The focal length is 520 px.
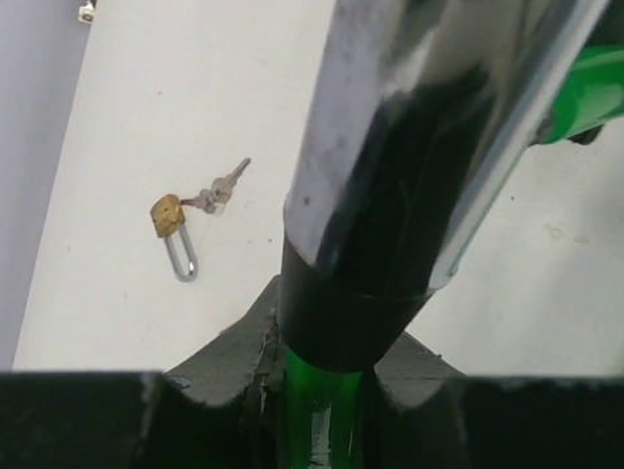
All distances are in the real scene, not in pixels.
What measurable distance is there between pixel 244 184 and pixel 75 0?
1.066 feet

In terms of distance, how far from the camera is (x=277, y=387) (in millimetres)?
81

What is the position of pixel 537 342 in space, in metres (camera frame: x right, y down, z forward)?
(0.115, 0.055, 0.262)

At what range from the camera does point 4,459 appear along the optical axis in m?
0.03

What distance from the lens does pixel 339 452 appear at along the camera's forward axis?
0.10 metres

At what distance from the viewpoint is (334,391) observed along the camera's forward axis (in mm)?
89

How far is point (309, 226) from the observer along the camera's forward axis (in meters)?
0.07

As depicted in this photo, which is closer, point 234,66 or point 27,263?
point 234,66

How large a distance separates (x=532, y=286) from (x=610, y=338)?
43mm

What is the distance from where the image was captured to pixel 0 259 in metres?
0.59

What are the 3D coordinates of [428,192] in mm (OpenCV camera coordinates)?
(14, -5, 61)

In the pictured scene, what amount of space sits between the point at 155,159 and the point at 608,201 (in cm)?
36.0

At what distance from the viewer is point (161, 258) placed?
45.2 centimetres

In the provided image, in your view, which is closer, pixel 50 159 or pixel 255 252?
pixel 255 252

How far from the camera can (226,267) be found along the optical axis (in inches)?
15.86

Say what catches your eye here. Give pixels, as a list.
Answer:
- green cable lock (426,99)

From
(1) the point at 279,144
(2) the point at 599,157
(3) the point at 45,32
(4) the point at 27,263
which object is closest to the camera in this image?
(2) the point at 599,157

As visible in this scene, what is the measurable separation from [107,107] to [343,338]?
49.8 centimetres
